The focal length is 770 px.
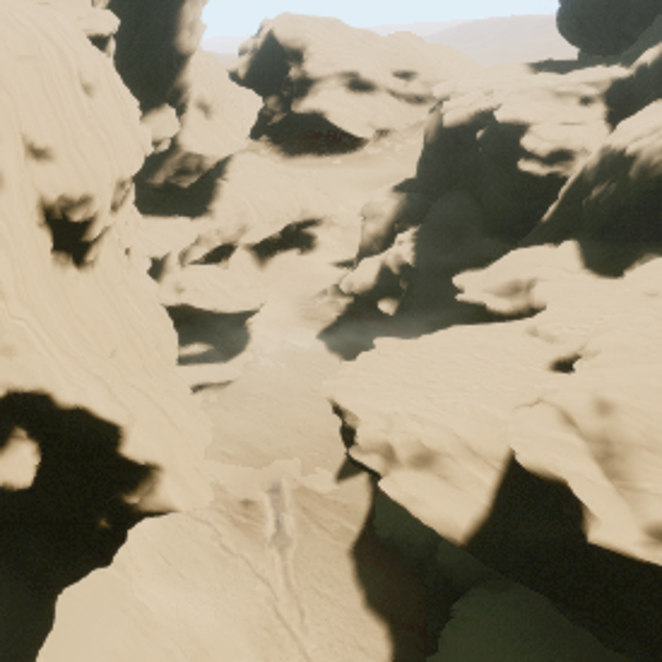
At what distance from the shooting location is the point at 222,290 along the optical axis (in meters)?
66.9

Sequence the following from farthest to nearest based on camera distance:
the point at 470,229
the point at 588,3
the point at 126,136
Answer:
the point at 588,3
the point at 470,229
the point at 126,136

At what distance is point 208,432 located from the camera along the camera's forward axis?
111ft

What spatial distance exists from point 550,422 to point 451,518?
521 cm

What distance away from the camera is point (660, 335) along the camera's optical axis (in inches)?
1448

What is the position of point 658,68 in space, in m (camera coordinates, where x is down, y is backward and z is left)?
(-19.21, -58.17, -23.01)

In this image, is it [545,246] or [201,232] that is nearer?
[545,246]

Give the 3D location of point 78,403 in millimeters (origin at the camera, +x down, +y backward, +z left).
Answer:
(2382, -25721, 8513)

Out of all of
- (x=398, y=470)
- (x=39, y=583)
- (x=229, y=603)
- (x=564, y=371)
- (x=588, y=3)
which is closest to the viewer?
(x=39, y=583)

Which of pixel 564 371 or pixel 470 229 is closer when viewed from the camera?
pixel 564 371

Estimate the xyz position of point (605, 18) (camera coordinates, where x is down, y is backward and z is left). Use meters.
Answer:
(-30.99, -77.48, -26.50)

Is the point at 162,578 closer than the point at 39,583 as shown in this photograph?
No

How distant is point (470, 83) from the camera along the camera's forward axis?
74095 mm

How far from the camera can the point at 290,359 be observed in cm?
6545

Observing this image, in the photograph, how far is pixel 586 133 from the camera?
2376 inches

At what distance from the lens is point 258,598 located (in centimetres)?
4973

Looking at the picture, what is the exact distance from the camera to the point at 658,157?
50.1m

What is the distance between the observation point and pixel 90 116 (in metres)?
35.0

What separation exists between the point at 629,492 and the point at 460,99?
5074 cm

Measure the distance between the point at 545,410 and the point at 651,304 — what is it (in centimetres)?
1264

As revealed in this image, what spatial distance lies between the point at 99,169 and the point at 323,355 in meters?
34.3

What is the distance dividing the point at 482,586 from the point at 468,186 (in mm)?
36864

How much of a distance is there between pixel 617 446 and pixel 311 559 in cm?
2590
